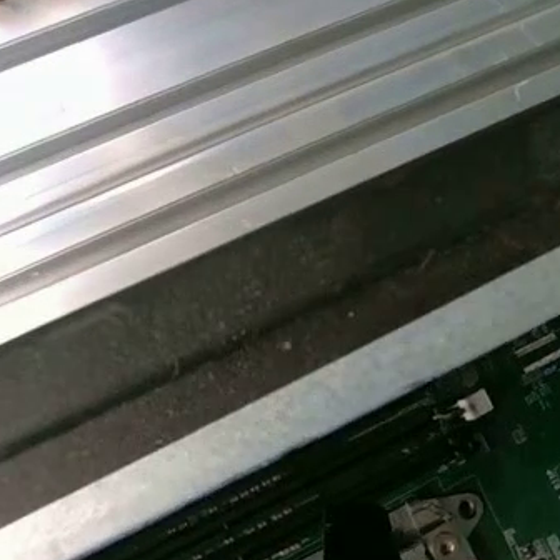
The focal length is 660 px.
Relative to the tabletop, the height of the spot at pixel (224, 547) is 2.8 cm.
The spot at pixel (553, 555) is 2.6 cm above the tabletop.
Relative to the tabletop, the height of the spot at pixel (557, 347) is 2.5 cm.
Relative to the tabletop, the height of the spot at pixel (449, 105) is 0.0 cm.
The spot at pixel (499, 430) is 2.5 cm above the tabletop.
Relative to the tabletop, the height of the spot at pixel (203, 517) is 3.1 cm.
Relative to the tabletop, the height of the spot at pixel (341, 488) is 2.8 cm.
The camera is 23.1 cm above the tabletop.
